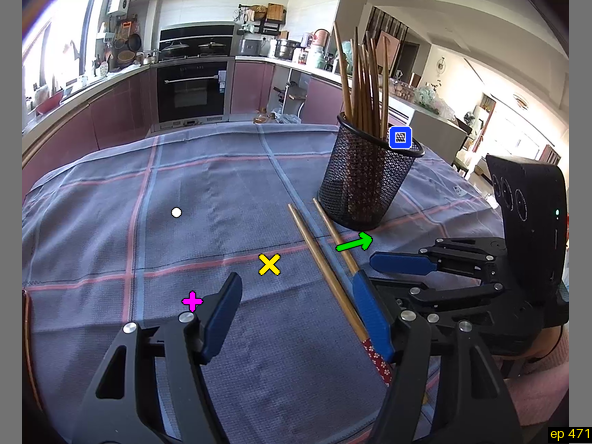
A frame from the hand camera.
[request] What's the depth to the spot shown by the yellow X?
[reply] about 161 millimeters
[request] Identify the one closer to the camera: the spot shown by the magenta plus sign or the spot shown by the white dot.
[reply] the spot shown by the magenta plus sign
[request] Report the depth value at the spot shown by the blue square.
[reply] about 196 millimeters
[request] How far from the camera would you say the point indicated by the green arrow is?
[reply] about 202 millimeters
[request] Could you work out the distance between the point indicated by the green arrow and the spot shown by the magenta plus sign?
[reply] about 167 millimeters
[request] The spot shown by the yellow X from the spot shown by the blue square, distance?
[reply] about 186 millimeters
